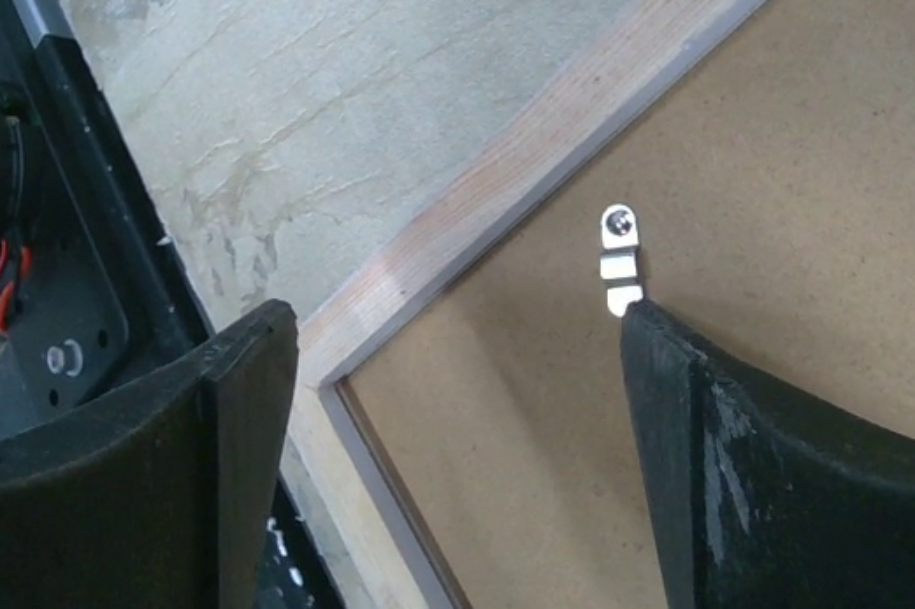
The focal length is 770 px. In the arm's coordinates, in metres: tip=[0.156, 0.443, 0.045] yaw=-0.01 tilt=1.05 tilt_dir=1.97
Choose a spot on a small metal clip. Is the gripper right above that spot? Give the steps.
Small metal clip: pixel (615, 225)
Where the gripper would land: (522, 308)
Gap right in the picture ≈ 0.023 m
Gap up in the picture ≈ 0.018 m
Picture right, in the arm's axes = (cos(yaw), sin(yaw)) = (cos(-0.01), sin(-0.01)) = (1.000, -0.010)
Picture up, in the arm's axes = (-sin(yaw), cos(yaw)) = (0.010, 1.000)
Move = gap right × picture right + gap up × picture up = 0.023 × (1.000, -0.010) + 0.018 × (0.010, 1.000) = (0.023, 0.018) m
Target = tip + move = (0.156, 0.443) + (0.023, 0.018) = (0.179, 0.461) m
Distance to move = √(0.023² + 0.018²) = 0.029 m
Lined up (within 0.02 m)? 0.029 ≥ 0.02, so no
